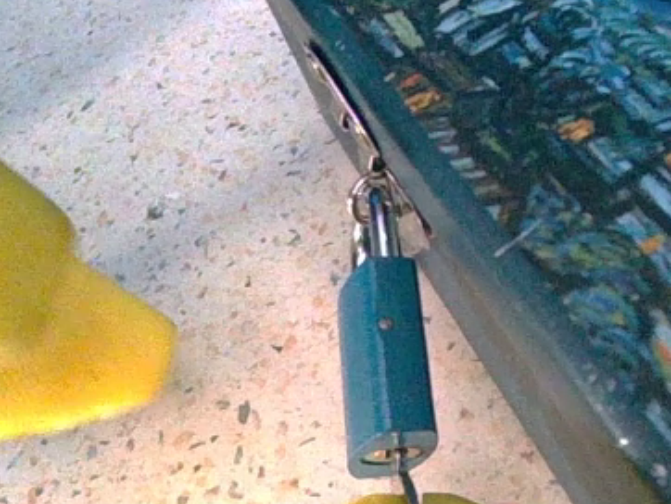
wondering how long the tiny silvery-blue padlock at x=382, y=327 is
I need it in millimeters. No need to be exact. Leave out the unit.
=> 41
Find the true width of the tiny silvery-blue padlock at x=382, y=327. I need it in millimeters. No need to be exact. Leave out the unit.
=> 11
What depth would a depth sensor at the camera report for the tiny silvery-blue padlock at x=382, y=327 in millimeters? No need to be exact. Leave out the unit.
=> 89
